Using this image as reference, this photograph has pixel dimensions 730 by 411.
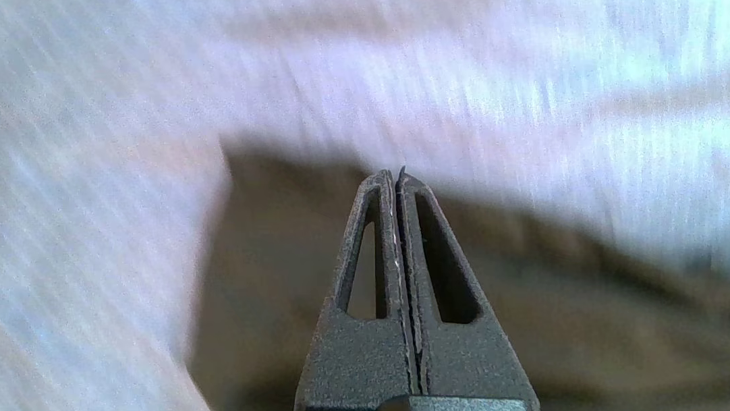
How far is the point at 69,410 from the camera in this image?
5.96 inches

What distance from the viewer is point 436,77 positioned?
0.169 metres

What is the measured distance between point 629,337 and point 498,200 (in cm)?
7.5

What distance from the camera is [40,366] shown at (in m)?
0.153

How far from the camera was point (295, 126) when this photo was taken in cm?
16.5

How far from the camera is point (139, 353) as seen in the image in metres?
0.157

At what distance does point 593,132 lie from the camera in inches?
7.04

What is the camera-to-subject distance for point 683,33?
18.6 centimetres

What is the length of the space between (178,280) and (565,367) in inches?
5.91

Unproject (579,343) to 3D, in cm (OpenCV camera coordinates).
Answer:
(8.3, 5.3, 17.1)

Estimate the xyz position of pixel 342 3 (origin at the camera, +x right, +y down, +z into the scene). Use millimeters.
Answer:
(-8, -74, 158)

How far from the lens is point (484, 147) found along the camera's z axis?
17.2 centimetres

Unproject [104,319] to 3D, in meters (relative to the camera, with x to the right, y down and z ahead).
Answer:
(-0.095, 0.041, 0.157)

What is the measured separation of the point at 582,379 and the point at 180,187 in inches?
6.66

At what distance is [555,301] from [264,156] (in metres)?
0.126

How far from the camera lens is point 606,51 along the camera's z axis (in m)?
0.178

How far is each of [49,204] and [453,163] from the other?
15.2 cm

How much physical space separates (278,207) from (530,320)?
10.6cm
